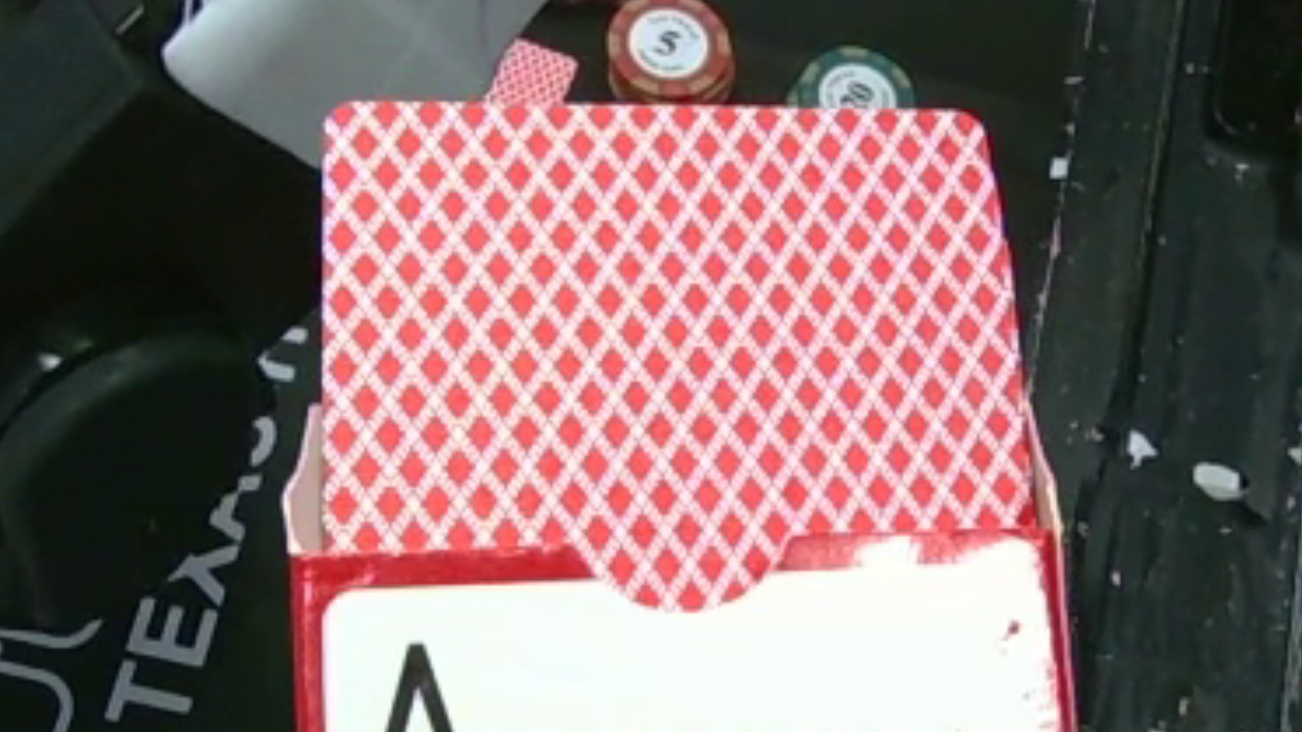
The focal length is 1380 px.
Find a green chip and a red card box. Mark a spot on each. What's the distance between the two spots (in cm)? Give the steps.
Green chip: at (869, 82), depth ≈ 46.2 cm
Red card box: at (673, 355), depth ≈ 12.0 cm
Offset across the image ≈ 15.4 cm
Depth offset = 46.2 - 12.0 = 34.2 cm
Straight-line distance = √(offset across the image² + depth offset²) = √(15.4² + 34.2²) = 37.5 cm
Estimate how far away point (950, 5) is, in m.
0.491
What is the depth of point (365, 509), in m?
0.111
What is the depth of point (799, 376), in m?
0.122
